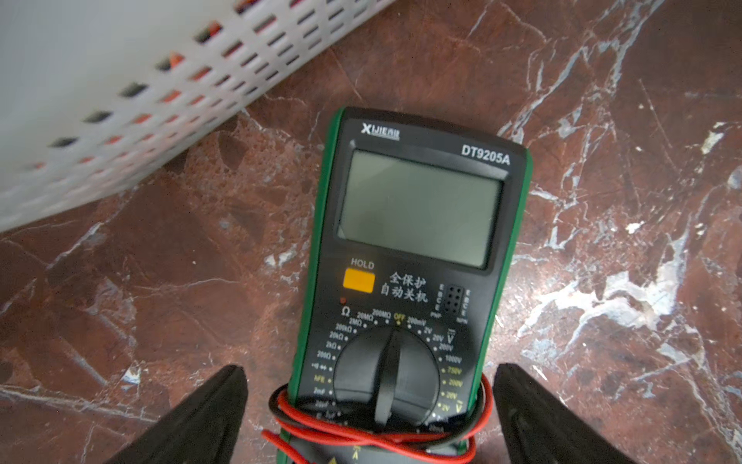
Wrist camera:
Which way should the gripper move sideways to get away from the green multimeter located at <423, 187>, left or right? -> Left
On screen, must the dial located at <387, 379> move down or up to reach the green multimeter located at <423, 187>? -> Up
